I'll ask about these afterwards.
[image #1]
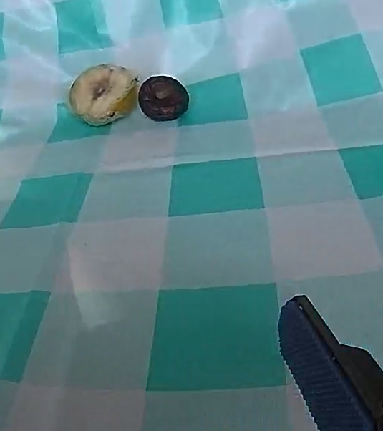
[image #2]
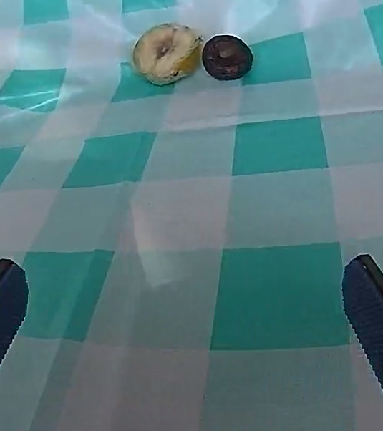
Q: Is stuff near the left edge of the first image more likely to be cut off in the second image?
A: no
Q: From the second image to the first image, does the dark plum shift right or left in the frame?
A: left
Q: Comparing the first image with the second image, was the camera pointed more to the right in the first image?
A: yes
